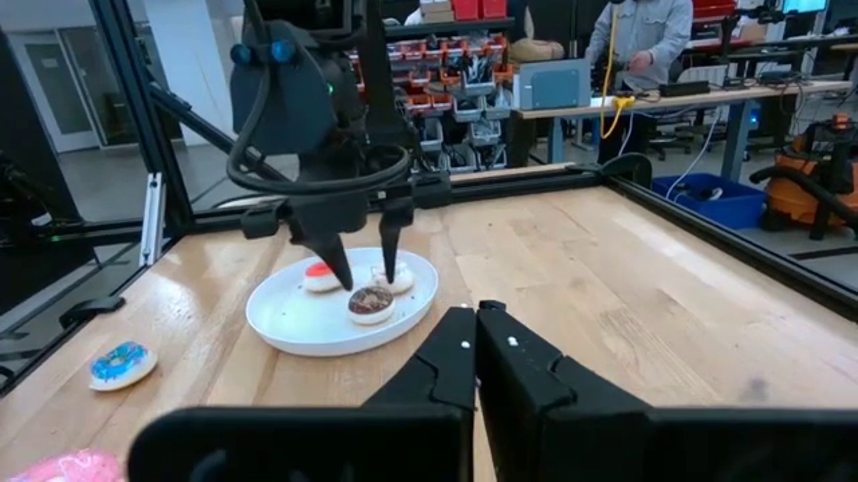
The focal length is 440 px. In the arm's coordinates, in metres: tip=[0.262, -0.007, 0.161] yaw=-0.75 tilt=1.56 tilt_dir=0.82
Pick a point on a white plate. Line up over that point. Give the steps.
White plate: at (299, 319)
Spot straight below the gripper: below the image
Gap right in the image ≈ -0.161 m
Gap up in the image ≈ 0.284 m
Image right, in the arm's axes = (cos(yaw), sin(yaw)) = (cos(-0.75), sin(-0.75)) = (0.732, -0.682)
Image up, in the arm's axes = (-sin(yaw), cos(yaw)) = (0.682, 0.732)
Move = gap right × image right + gap up × image up = -0.161 × (0.732, -0.682) + 0.284 × (0.682, 0.732) = (0.076, 0.318) m
Goal = tip + move = (0.262, -0.007) + (0.076, 0.318) = (0.338, 0.311) m
Length of the move = √(0.076² + 0.318²) = 0.327 m
Lined up before the move (within 0.02 m)? 0.327 ≥ 0.02, so no
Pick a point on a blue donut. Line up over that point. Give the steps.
Blue donut: at (111, 367)
Spot straight below the gripper: below the image
Gap right in the image ≈ -0.298 m
Gap up in the image ≈ 0.206 m
Image right, in the arm's axes = (cos(yaw), sin(yaw)) = (cos(-0.75), sin(-0.75)) = (0.732, -0.682)
Image up, in the arm's axes = (-sin(yaw), cos(yaw)) = (0.682, 0.732)
Move = gap right × image right + gap up × image up = -0.298 × (0.732, -0.682) + 0.206 × (0.682, 0.732) = (-0.078, 0.354) m
Goal = tip + move = (0.262, -0.007) + (-0.078, 0.354) = (0.184, 0.347) m
Length of the move = √((-0.078)² + 0.354²) = 0.362 m
Lined up before the move (within 0.02 m)? 0.362 ≥ 0.02, so no
